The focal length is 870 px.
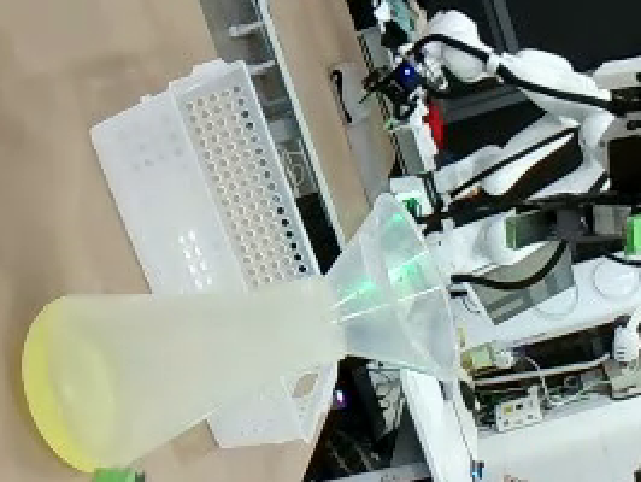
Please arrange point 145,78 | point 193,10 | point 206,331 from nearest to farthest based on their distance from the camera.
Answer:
point 206,331, point 145,78, point 193,10

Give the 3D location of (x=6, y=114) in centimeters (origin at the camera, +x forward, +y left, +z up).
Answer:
(51.0, 19.4, 7.7)

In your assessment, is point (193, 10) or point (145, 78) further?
point (193, 10)

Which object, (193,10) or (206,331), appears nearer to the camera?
(206,331)

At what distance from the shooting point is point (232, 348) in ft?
1.428

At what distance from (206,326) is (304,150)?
140.7cm

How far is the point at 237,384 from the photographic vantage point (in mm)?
440

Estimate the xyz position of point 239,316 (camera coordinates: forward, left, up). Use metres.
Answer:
(0.438, 0.041, -0.038)

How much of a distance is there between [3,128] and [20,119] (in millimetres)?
25

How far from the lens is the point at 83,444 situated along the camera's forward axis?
45.0 cm

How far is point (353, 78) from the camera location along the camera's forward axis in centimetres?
242.3

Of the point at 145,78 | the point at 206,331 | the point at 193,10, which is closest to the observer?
the point at 206,331

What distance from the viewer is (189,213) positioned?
0.610m

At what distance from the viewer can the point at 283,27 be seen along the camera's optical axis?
6.095ft

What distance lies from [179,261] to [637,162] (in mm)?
342

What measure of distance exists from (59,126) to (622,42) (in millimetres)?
3919

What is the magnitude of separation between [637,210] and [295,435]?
11.86 inches

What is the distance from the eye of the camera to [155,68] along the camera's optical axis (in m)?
0.775

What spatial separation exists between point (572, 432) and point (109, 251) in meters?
4.440

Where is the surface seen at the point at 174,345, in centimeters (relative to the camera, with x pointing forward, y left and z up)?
(43.8, 7.4, -5.3)

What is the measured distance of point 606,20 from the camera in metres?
4.001

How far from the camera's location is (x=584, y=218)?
60.3 centimetres
